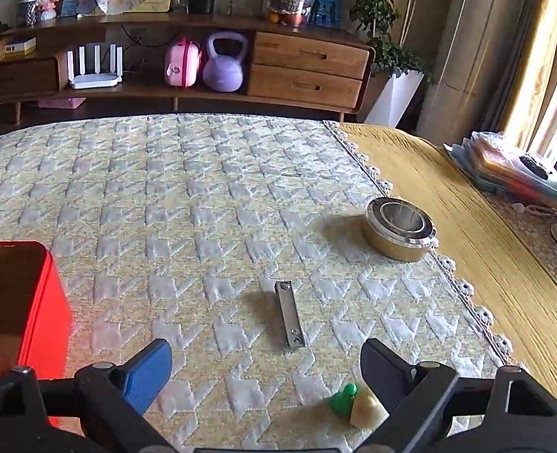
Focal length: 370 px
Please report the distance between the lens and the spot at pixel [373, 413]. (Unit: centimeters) approx. 19.9 cm
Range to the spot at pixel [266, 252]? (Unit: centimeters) approx. 32.4 cm
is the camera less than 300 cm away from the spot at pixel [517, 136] yes
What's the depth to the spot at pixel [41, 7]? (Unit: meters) approx. 1.268 m
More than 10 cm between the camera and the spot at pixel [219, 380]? yes
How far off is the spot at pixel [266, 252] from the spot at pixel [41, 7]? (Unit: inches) approx. 70.6 in
